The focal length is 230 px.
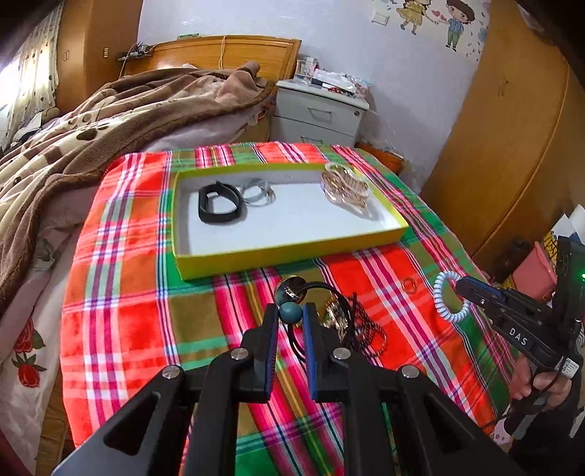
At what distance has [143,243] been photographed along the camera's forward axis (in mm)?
207

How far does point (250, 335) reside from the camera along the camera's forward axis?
89mm

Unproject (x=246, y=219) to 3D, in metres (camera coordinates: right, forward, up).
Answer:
(-0.050, 0.260, 0.038)

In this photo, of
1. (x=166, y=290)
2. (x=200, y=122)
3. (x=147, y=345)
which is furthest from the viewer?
(x=200, y=122)

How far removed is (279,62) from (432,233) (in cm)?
123.4

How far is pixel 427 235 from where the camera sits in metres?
0.319

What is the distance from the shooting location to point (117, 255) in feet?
0.622

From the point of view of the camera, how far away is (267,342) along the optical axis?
84 millimetres

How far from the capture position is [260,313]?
7.47 inches

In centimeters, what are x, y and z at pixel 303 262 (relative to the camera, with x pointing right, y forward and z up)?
(1.5, 23.2, -1.1)

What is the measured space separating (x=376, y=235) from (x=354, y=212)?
2.95 inches

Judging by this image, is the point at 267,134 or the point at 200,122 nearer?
the point at 200,122

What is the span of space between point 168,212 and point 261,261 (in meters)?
0.140

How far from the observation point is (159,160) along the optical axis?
1.022 feet

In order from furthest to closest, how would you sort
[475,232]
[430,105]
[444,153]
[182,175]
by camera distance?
[444,153] > [430,105] > [475,232] > [182,175]

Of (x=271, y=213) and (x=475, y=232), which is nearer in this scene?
(x=271, y=213)

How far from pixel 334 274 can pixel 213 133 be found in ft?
1.840

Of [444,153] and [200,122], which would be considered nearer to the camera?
[200,122]

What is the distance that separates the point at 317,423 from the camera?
133mm

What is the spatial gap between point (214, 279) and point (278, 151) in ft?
0.945

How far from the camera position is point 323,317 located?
196mm

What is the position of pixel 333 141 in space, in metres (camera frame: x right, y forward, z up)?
(0.194, 0.897, 0.486)

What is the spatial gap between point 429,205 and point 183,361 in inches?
58.27
